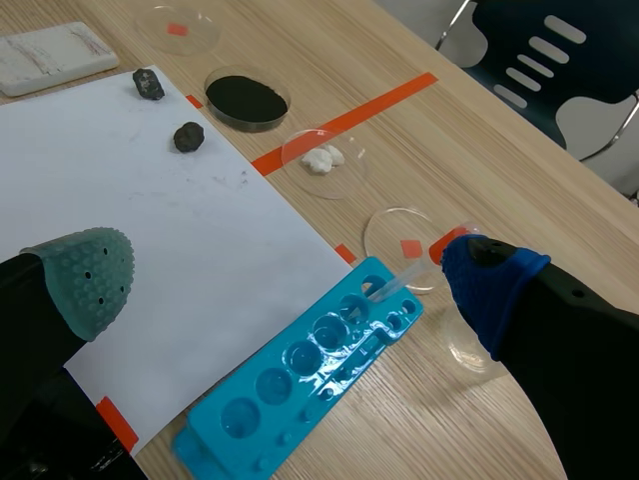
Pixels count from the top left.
From the look of it, the spot at (80, 51) is 14.1 inches from the camera.
From the viewpoint of this photo, the spot at (552, 369) is 3.0 inches away.
Depth comparison of the spot at (308, 185) and the spot at (114, 164): the farther is the spot at (308, 185).
Measured from the camera, the spot at (358, 292) is 9.4 inches away.
The spot at (174, 53) has a depth from the camera of 16.2 inches.
A string stretched from the spot at (552, 369) to the spot at (308, 185) would measure 12.0 inches.
